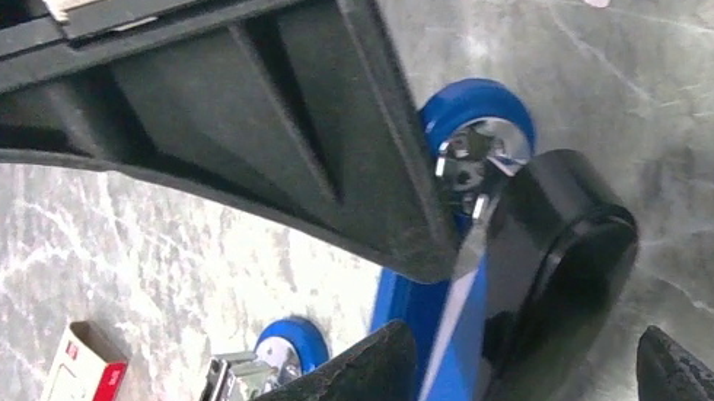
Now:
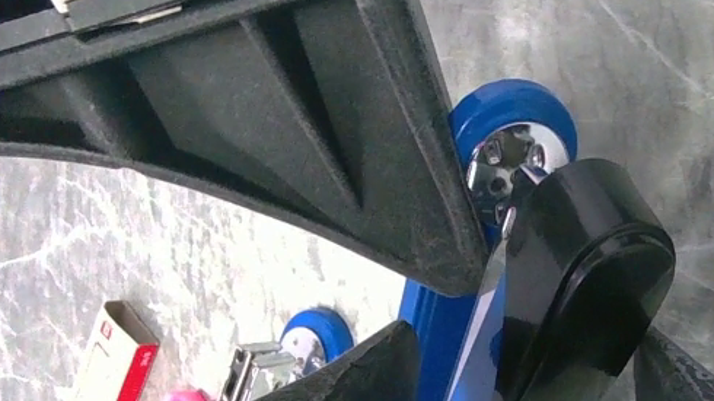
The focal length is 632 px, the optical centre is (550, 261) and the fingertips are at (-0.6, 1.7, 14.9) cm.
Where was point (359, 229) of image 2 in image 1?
[338, 223]
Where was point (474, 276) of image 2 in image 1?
[448, 263]
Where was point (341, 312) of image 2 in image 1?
[314, 321]
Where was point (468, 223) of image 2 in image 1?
[441, 213]
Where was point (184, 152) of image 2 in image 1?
[167, 155]
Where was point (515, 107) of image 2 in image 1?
[478, 103]
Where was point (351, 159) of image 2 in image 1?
[331, 156]
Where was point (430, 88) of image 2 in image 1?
[403, 88]
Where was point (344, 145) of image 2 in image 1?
[324, 142]
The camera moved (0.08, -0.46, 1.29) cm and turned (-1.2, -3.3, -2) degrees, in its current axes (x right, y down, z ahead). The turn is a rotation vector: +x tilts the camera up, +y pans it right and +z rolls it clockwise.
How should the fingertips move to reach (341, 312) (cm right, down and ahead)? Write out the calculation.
In image 1: (314, 321)
Lens distortion: small
Corrected for the turn = (314, 321) rotated by (1.2, 3.3, 2) degrees = (353, 299)
Parallax in y = 299 - 312 = -13 px
Pixels from centre = 299 - 261 = 38 px
Depth = (focal length · move down - pixels from centre · move ahead) / parallax = (632 · (-0.46) - 38 · 1.29) / (-13) = (-290.72 - 49.02) / (-13) = -339.74 / (-13) = 26.1 cm
Right of the camera = (x - centre x) · depth / focal length = (341 - 550) · 26.1 / 632 = -8.6 cm
Down from the camera = (y - centre y) · depth / focal length = (312 - 261) · 26.1 / 632 = 2.1 cm
From the fingertips = (right, down, depth) - fingertips = (-8.6, 2.1, 26.1) - (-0.6, 1.7, 14.9) = (-8.0, 0.4, 11.2) cm
Between the fingers? no
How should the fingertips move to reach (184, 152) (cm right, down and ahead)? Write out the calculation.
In image 1: (167, 155)
Lens distortion: small
Corrected for the turn = (167, 155) rotated by (1.2, 3.3, 2) degrees = (218, 133)
Parallax in x = 218 - 184 = 34 px
Pixels from centre = 218 - 550 = -332 px
Depth = (focal length · move right - pixels from centre · move ahead) / parallax = (632 · 0.08 - (-332) · 1.29) / 34 = (50.56 - (-428.28)) / 34 = 478.84 / 34 = 14.1 cm
Right of the camera ≈ -8.3 cm
Down from the camera ≈ -2.5 cm
From the fingertips = (right, down, depth) - fingertips = (-8.3, -2.5, 14.1) - (-0.6, 1.7, 14.9) = (-7.7, -4.2, -0.8) cm
Between the fingers? no
